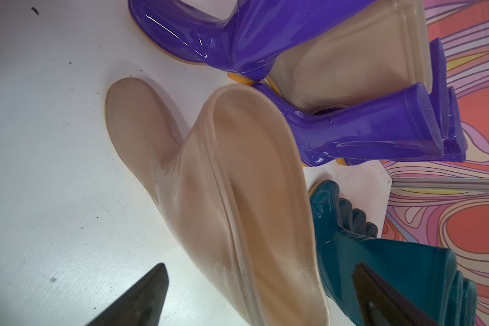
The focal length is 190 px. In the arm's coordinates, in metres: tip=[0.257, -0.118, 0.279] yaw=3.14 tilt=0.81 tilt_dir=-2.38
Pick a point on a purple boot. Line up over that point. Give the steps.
Purple boot: at (238, 44)
Spot straight below the gripper: (254, 271)
Gap right in the picture ≈ 0.077 m (measured parallel to the ground, though from here the point appears left of the landing spot)
Gap up in the picture ≈ 0.223 m
Picture right, in the arm's axes = (cos(yaw), sin(yaw)) = (cos(3.14), sin(3.14)) = (-1.000, 0.002)
Picture up, in the arm's axes = (-sin(yaw), cos(yaw)) = (-0.002, -1.000)
Move = gap right × picture right + gap up × picture up = 0.077 × (-1.000, 0.002) + 0.223 × (-0.002, -1.000) = (-0.077, -0.223) m
New position = tip + move = (0.257, -0.118) + (-0.077, -0.223) = (0.180, -0.341) m
Length of the move = √((-0.077)² + (-0.223)²) = 0.236 m
Lined up before the move (within 0.02 m)? 0.236 ≥ 0.02, so no
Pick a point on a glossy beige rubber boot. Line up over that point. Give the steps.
Glossy beige rubber boot: at (225, 185)
Spot straight below the gripper: (254, 271)
Gap right in the picture ≈ -0.015 m
Gap up in the picture ≈ 0.041 m
Picture right, in the arm's axes = (cos(yaw), sin(yaw)) = (cos(3.14), sin(3.14)) = (-1.000, 0.002)
Picture up, in the arm's axes = (-sin(yaw), cos(yaw)) = (-0.002, -1.000)
Move = gap right × picture right + gap up × picture up = -0.015 × (-1.000, 0.002) + 0.041 × (-0.002, -1.000) = (0.015, -0.041) m
New position = tip + move = (0.257, -0.118) + (0.015, -0.041) = (0.272, -0.159) m
Length of the move = √(0.015² + (-0.041)²) = 0.044 m
Lined up before the move (within 0.02 m)? 0.044 ≥ 0.02, so no
